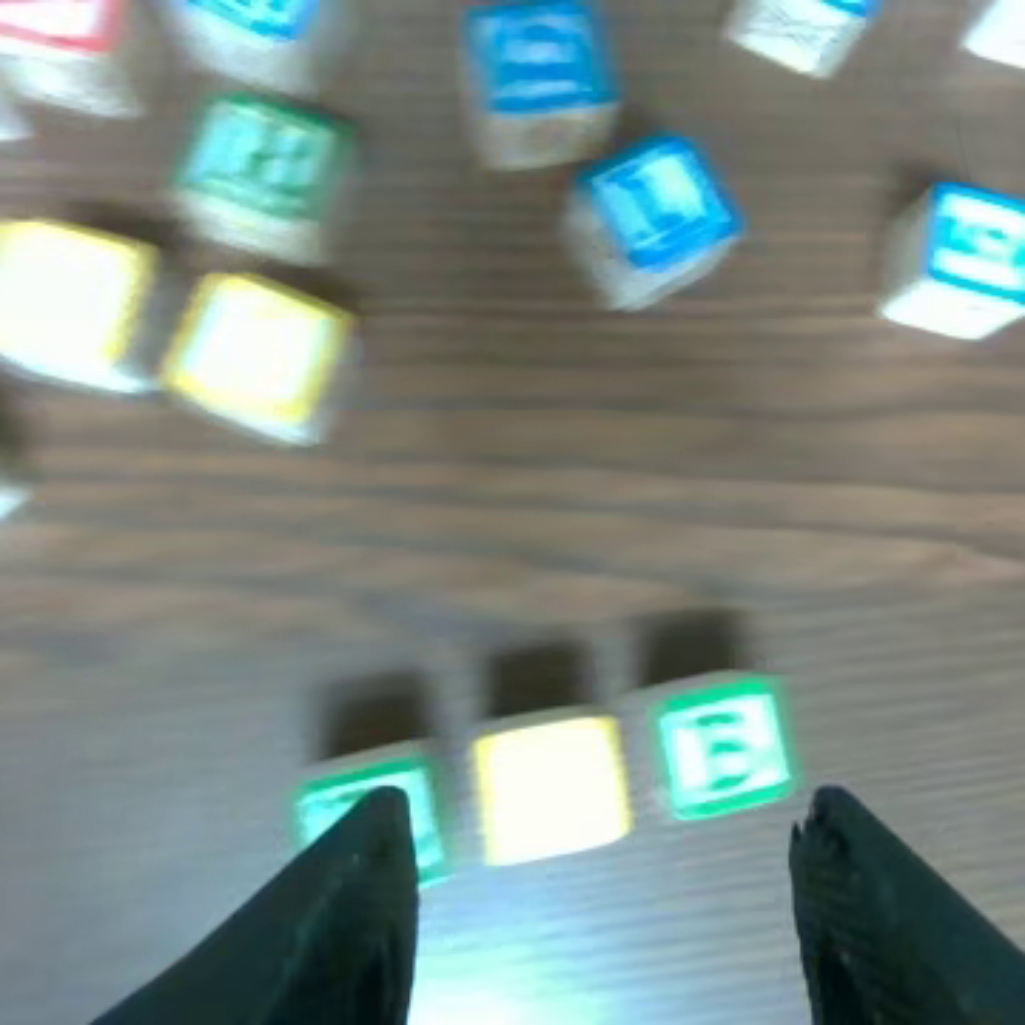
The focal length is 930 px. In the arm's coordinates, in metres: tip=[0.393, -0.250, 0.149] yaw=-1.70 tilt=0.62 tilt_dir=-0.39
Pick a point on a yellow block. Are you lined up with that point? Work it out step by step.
Yellow block: at (550, 764)
Where the gripper would land, going straight down: (496, 730)
Gap right in the image ≈ 0.013 m
Gap up in the image ≈ -0.007 m
Image right, in the arm's axes = (cos(yaw), sin(yaw)) = (cos(-1.70), sin(-1.70)) = (-0.129, -0.992)
Image up, in the arm's axes = (-sin(yaw), cos(yaw)) = (0.992, -0.129)
Move = gap right × image right + gap up × image up = 0.013 × (-0.129, -0.992) + (-0.007) × (0.992, -0.129) = (-0.009, -0.012) m
Goal = tip + move = (0.393, -0.250) + (-0.009, -0.012) = (0.384, -0.262) m
Length of the move = √((-0.009)² + (-0.012)²) = 0.015 m
Lined up (within 0.02 m)? 0.015 < 0.02, so yes
